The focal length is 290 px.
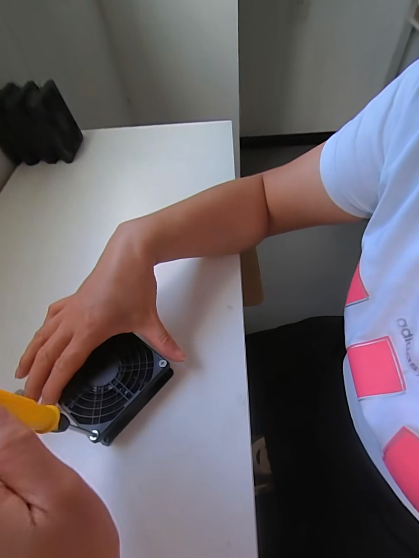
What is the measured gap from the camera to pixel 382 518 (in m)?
0.344

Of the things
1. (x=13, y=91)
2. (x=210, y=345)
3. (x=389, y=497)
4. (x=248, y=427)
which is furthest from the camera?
(x=13, y=91)

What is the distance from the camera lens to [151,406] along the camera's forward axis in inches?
11.11

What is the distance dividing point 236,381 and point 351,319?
0.452ft

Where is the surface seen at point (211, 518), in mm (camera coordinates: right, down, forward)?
(2, 195, 218)

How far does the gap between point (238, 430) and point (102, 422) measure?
0.401 feet

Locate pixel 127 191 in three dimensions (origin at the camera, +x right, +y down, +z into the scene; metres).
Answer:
(-0.166, -0.173, 0.627)

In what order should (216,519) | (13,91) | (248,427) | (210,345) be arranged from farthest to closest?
(13,91) > (210,345) > (248,427) > (216,519)

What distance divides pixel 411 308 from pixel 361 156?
0.145 m

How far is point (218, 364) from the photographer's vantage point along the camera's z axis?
302 mm

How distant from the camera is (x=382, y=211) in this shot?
26.1cm

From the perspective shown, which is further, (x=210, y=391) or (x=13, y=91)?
(x=13, y=91)

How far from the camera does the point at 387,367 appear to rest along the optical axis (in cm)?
26.0

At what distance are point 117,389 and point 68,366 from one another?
0.155ft

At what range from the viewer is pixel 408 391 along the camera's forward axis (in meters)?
0.237

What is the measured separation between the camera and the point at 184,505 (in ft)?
0.742

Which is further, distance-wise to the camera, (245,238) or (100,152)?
(100,152)

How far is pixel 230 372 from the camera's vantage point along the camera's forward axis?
0.297 metres

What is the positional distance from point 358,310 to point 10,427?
294 millimetres

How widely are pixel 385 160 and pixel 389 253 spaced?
0.259 ft

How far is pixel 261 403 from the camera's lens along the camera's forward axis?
19.05 inches

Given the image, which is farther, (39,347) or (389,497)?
(389,497)

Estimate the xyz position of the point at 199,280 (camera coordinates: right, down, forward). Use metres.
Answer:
(-0.011, 0.004, 0.356)
